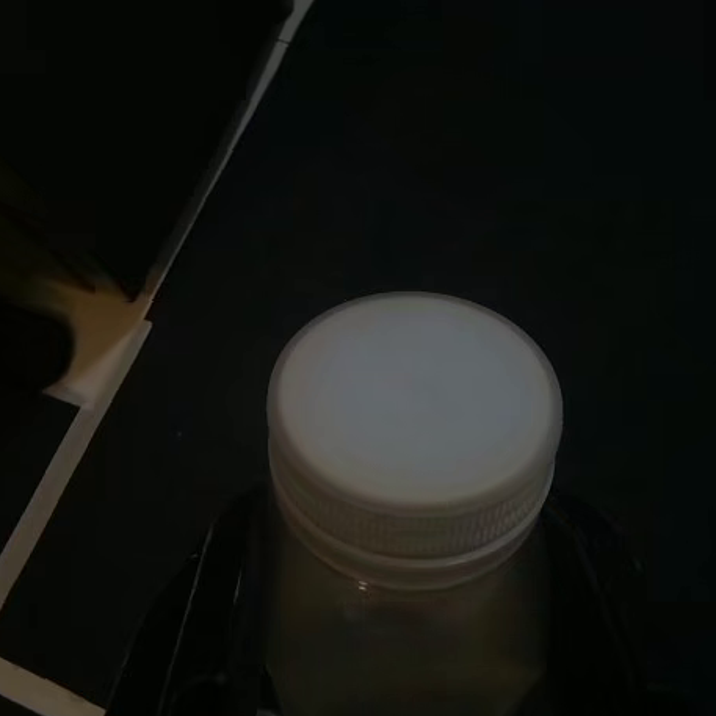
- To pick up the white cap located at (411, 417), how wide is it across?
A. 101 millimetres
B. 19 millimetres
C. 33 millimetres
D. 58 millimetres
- C
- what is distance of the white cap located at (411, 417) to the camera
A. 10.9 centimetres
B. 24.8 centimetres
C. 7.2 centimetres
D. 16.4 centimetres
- C
